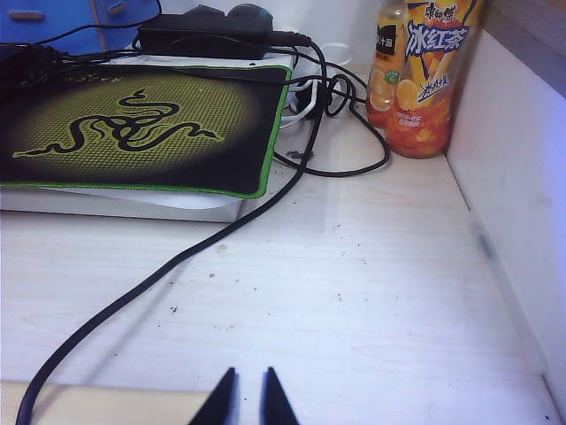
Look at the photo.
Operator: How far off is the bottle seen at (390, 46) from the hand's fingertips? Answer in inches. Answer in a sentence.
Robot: Distance from the claw tips to the bottle seen at (390, 46) is estimated at 16in.
